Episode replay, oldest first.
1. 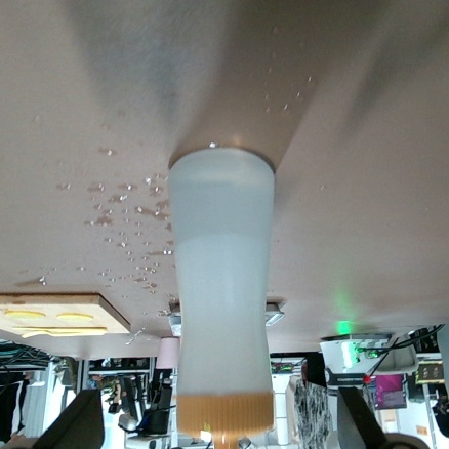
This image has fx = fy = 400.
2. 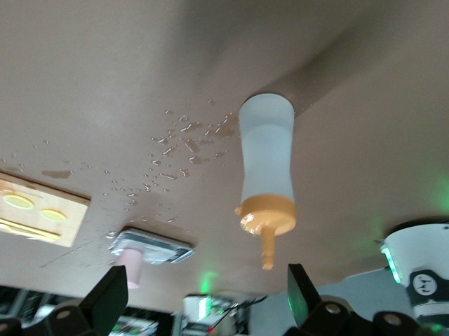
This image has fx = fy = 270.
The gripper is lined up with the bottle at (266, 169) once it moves 2 inches to the right and 2 inches up.
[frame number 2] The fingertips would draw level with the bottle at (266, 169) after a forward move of 5 inches.
